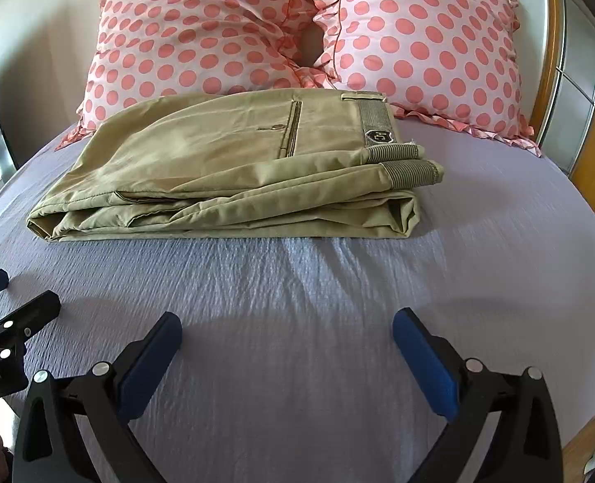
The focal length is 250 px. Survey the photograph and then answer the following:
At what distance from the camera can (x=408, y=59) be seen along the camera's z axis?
0.872ft

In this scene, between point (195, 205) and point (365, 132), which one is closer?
point (195, 205)

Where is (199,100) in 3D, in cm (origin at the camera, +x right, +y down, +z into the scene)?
(-12.1, -17.7, 26.5)

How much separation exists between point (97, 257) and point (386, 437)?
0.20 m

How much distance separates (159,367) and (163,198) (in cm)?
9.3

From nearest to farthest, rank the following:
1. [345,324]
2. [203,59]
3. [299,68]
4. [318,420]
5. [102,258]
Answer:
[318,420] → [345,324] → [102,258] → [203,59] → [299,68]

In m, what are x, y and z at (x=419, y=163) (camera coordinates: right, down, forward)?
(0.074, -0.047, 0.135)

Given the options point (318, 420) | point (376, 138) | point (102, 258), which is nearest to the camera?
point (318, 420)

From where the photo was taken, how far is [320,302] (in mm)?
120

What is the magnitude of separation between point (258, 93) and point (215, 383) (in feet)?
0.93

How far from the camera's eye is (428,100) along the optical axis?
0.30 m

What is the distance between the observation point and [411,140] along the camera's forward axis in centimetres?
25.5

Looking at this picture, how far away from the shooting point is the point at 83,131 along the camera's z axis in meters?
0.32

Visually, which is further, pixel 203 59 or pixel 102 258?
pixel 203 59

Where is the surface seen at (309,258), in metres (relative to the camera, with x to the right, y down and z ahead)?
(0.007, 0.009, 0.139)

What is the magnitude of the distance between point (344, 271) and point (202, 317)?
0.250ft

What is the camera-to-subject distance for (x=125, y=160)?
7.34 inches

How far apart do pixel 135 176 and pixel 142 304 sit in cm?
9.3

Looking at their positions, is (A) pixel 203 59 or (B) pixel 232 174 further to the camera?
(A) pixel 203 59

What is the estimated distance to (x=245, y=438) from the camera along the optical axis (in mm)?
77

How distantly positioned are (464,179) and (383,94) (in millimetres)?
138

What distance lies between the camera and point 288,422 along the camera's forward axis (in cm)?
8.2

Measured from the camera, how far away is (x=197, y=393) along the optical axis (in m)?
0.09
